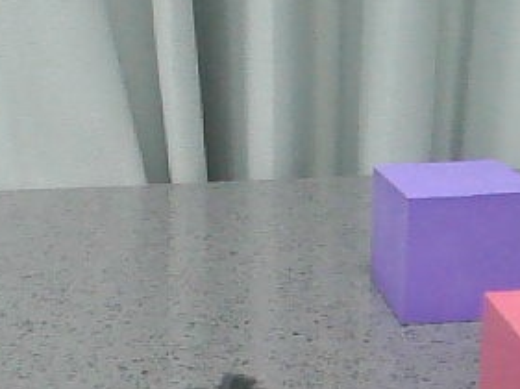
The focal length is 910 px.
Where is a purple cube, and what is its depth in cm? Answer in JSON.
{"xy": [458, 225], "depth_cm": 39.3}
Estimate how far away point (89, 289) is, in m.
0.465
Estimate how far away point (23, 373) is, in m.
0.375
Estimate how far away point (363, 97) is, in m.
0.665
